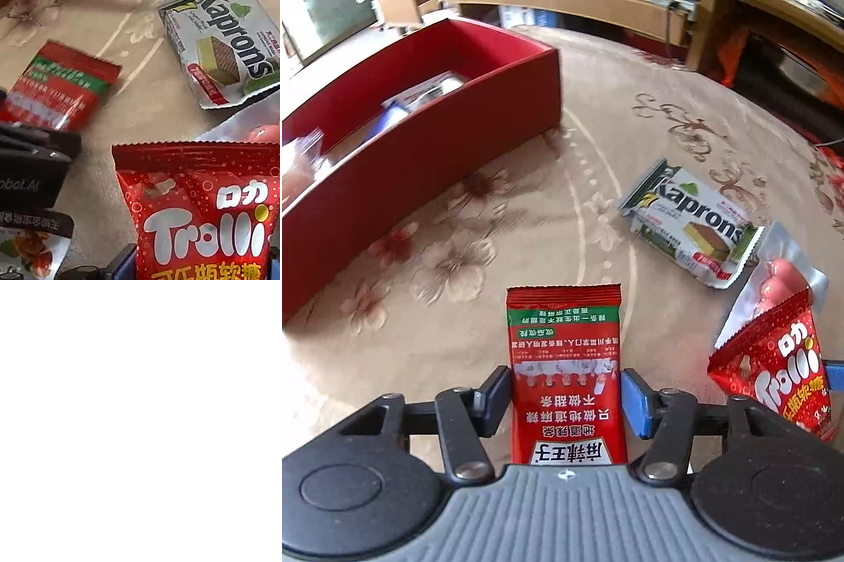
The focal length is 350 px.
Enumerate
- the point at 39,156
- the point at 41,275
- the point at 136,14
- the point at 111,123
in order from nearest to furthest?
the point at 39,156 < the point at 41,275 < the point at 111,123 < the point at 136,14

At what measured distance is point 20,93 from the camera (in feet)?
0.64

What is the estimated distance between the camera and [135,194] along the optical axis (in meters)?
0.14

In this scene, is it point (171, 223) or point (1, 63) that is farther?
point (1, 63)

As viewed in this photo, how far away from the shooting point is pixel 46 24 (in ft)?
0.77

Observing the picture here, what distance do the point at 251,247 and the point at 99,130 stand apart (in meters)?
0.10

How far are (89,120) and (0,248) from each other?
0.08 metres

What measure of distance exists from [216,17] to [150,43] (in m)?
0.04

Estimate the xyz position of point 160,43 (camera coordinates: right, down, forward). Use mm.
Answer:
(11, -58, 205)

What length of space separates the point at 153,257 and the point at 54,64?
12.6cm

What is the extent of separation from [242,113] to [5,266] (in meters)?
0.14

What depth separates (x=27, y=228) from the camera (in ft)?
0.53

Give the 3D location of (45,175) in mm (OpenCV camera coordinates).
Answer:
(-32, 11, 117)

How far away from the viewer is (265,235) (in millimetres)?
116

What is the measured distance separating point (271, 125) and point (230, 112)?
0.03 meters

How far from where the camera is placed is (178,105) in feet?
0.61

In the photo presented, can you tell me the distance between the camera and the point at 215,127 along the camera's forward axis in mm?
168

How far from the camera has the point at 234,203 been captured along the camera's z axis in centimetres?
12.4

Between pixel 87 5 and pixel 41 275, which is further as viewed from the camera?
pixel 87 5

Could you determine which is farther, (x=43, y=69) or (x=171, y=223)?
(x=43, y=69)

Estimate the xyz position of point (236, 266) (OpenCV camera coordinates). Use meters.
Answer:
(0.034, 0.045, 0.116)

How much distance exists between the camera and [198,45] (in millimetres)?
180

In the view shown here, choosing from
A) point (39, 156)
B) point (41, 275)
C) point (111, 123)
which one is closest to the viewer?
point (39, 156)
